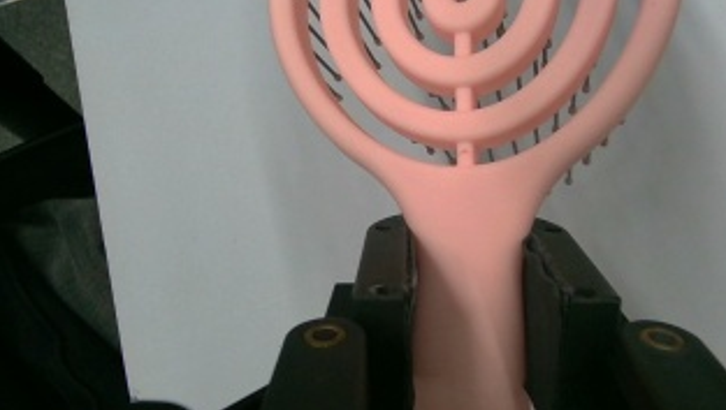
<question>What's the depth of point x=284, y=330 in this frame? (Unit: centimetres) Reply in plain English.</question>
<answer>The estimated depth of point x=284, y=330 from the camera is 16.1 centimetres.</answer>
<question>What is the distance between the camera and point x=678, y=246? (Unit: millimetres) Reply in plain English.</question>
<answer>Point x=678, y=246 lies at roughly 140 millimetres from the camera.</answer>
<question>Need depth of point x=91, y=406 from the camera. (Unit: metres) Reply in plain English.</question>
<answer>The estimated depth of point x=91, y=406 from the camera is 0.251 metres.</answer>
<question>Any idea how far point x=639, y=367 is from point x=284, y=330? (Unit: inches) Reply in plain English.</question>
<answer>Measured in 3D, the distance from point x=639, y=367 to point x=284, y=330 is 4.7 inches.</answer>
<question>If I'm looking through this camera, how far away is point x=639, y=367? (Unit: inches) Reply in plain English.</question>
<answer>Looking through the camera, point x=639, y=367 is about 2.3 inches away.</answer>
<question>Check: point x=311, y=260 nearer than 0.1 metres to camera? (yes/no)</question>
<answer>No.</answer>
